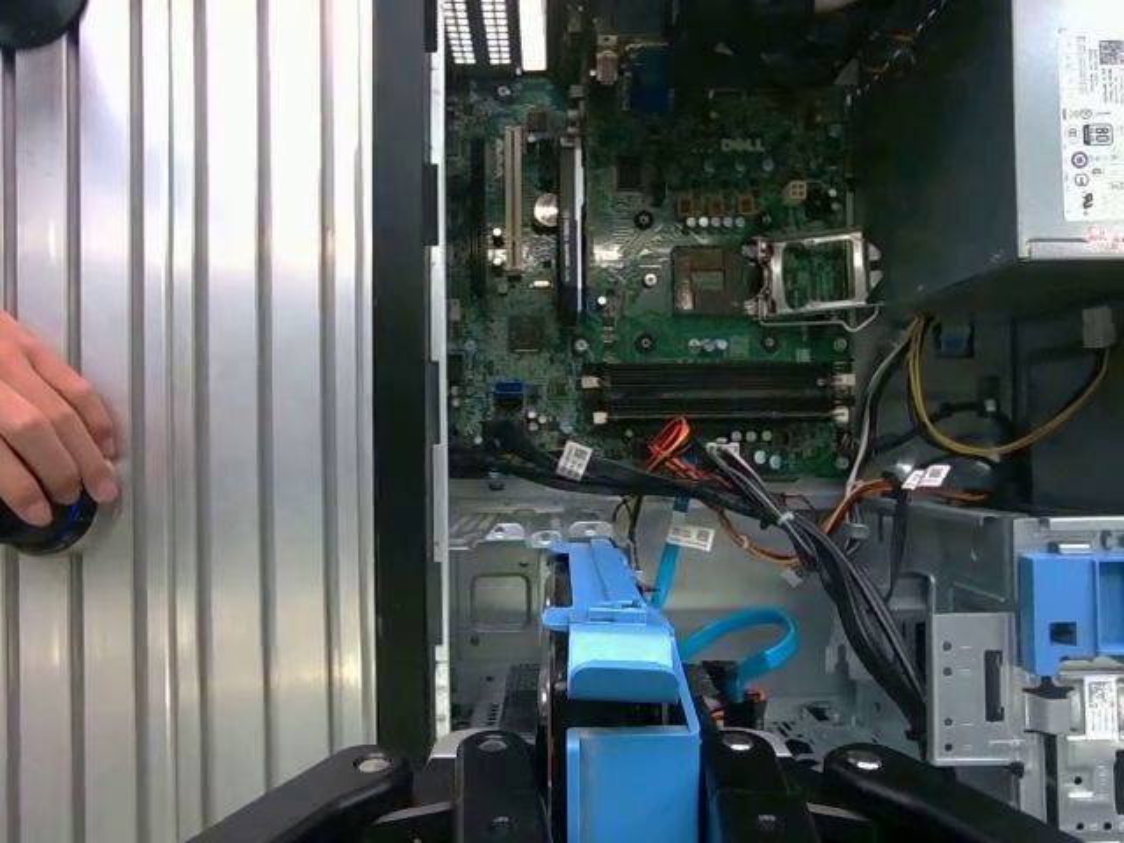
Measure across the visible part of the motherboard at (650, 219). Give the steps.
True size ≈ 22.0 cm
Edges: (650, 48), (650, 436)
Size in pixels = 436 − 48 = 388 px
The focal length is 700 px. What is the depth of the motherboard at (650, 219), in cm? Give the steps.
Distance from the camera = focal length × true size / size in pixels = 700 × 22.0 / 388 = 39.7 cm
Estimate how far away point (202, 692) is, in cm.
42.9
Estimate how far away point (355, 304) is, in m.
0.436
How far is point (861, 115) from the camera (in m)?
0.422
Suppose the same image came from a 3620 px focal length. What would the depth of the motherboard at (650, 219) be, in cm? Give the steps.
Distance from the camera = focal length × true size / size in pixels = 3620 × 22.0 / 388 = 205.3 cm
